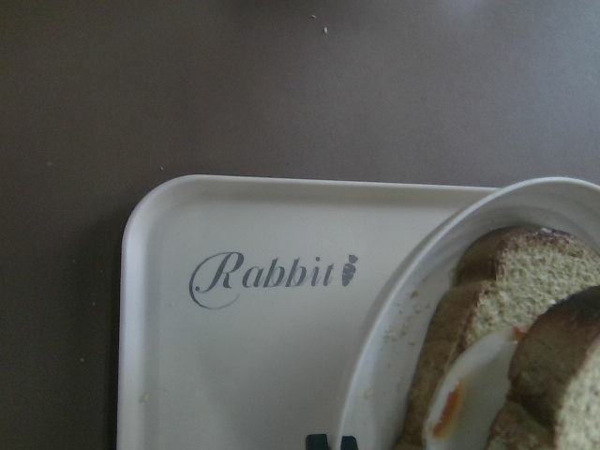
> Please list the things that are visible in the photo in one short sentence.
A tray, a dish, pieces of bread and a white and orange item resembling egg are visible on a dark surface, along with small dark tips at the lower edge.
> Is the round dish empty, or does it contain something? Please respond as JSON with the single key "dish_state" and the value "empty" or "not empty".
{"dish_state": "not empty"}
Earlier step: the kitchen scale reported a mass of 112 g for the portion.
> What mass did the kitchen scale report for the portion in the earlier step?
112 g
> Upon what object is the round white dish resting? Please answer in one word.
Tray
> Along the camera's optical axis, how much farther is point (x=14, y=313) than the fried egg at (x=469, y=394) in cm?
4cm
